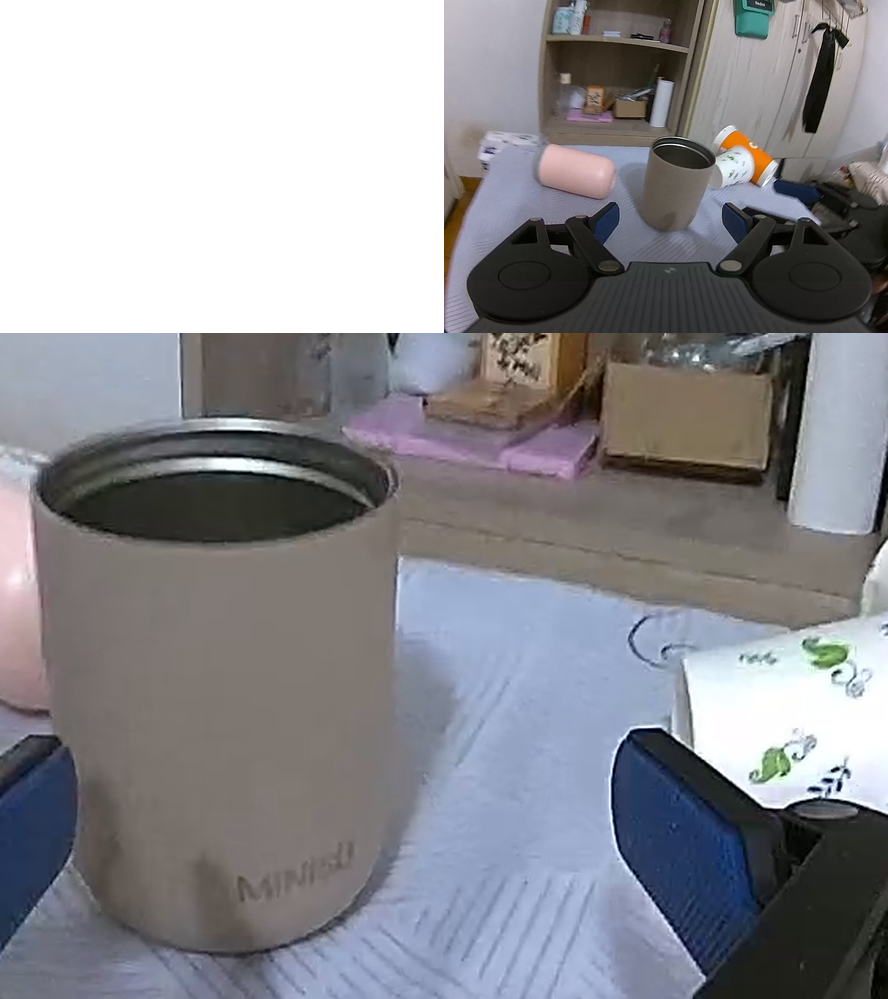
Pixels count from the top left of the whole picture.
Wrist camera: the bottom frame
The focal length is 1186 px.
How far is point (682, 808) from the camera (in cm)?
11.4
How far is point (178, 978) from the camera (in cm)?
24.7
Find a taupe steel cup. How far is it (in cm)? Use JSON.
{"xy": [221, 689], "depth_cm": 22.1}
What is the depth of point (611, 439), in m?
0.79
